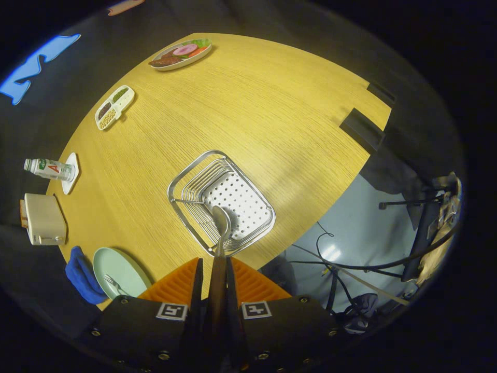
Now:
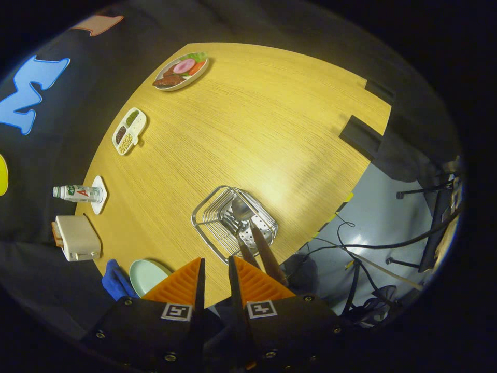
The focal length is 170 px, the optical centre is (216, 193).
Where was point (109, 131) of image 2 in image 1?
[94, 107]
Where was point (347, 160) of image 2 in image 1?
[347, 150]
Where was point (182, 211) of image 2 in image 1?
[157, 192]
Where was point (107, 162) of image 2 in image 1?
[84, 138]
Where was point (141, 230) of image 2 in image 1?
[109, 212]
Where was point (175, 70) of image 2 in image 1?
[175, 53]
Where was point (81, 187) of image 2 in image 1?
[54, 162]
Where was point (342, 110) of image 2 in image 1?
[343, 103]
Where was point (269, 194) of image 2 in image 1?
[260, 177]
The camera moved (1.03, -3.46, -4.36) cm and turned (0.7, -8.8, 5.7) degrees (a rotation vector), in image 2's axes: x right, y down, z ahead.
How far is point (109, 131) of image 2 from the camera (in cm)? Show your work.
In image 1: (94, 107)
Lens distortion: too large to triangulate
Estimated depth ≈ 62.0 cm
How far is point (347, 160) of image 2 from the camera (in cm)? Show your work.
In image 1: (347, 150)
Lens distortion: too large to triangulate
Estimated depth ≈ 20.9 cm
